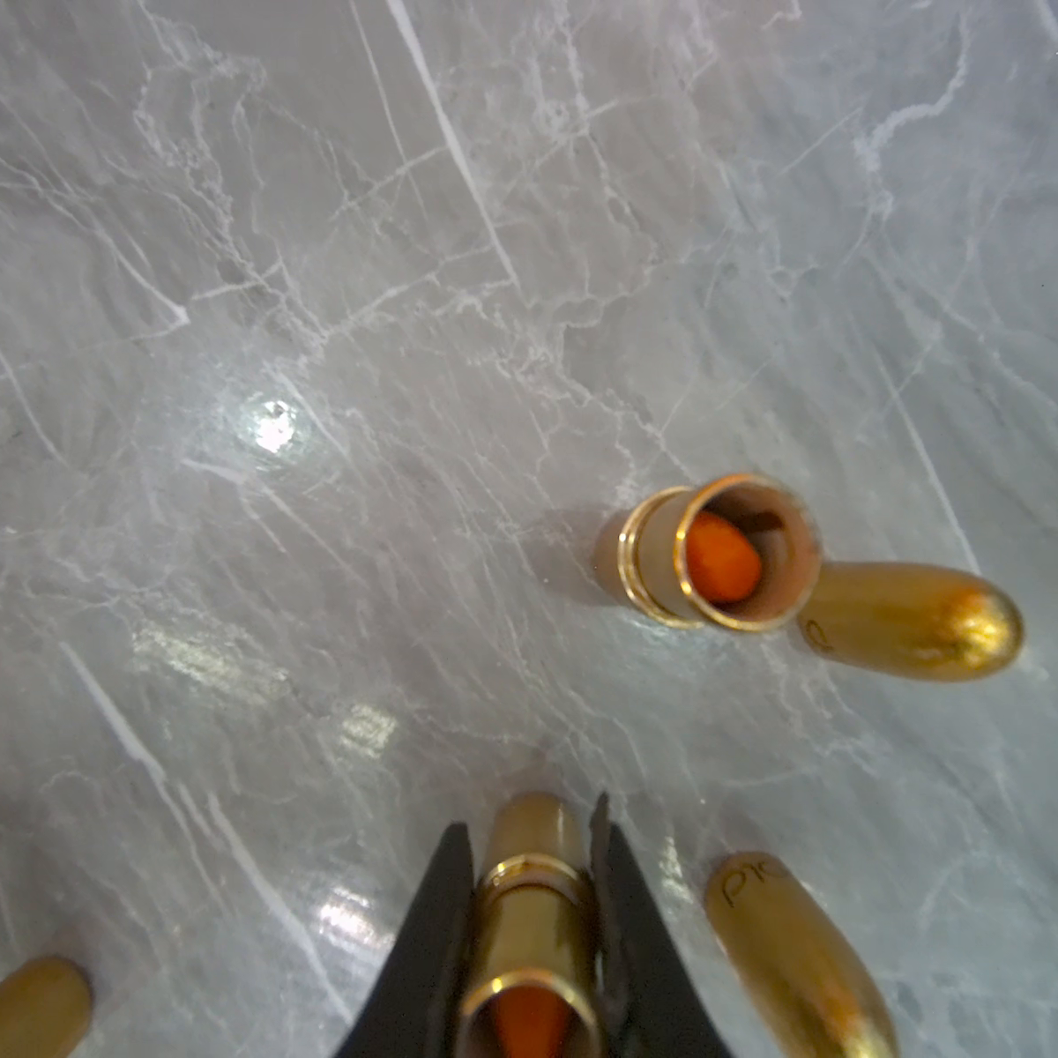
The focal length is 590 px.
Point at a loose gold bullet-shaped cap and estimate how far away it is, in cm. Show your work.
Position in the image: (794, 951)
Endpoints: (749, 994), (844, 938)
Span in the image = sqrt((844 - 749)^2 + (994 - 938)^2) = 110 px
Physical span ≈ 1.8 cm
Distance from the camera = focal length * physical span / span in the image = 590 * 1.8 / 110 = 9.7 cm
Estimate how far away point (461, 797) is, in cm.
11.8
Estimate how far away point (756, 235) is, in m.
0.128
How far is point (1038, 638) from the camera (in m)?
0.123
